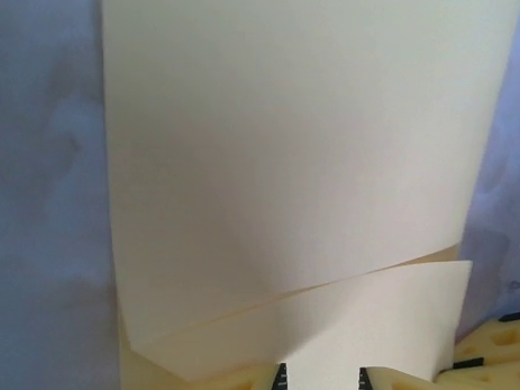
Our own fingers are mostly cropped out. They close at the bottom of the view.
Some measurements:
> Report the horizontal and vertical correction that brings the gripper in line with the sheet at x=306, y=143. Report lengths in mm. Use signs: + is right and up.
-4, 47
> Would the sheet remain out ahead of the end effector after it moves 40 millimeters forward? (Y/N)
N.
